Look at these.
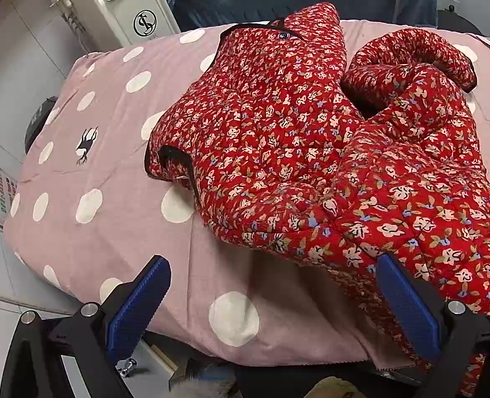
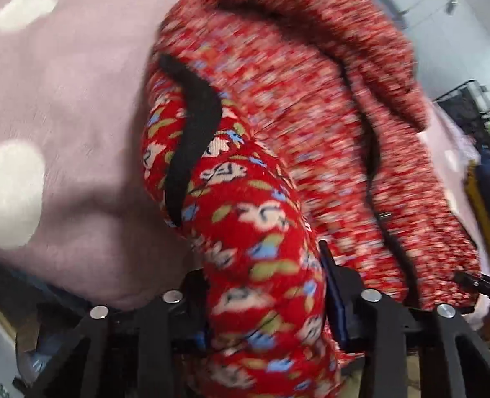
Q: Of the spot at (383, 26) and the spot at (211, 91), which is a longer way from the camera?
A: the spot at (383, 26)
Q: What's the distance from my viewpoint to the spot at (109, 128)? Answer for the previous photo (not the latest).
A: 485 millimetres
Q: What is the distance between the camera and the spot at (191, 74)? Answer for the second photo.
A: 130 millimetres
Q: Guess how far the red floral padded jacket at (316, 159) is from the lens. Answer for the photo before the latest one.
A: 226 millimetres
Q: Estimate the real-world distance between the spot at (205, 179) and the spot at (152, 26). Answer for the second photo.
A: 250 millimetres
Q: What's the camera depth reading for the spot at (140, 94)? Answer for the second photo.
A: 205 millimetres
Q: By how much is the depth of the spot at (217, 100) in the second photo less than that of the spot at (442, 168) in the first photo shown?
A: 58 millimetres
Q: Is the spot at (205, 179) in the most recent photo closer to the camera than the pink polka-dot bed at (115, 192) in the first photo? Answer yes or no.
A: yes
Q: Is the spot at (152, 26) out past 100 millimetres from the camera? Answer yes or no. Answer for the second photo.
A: yes
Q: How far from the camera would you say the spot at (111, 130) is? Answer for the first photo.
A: 480 millimetres
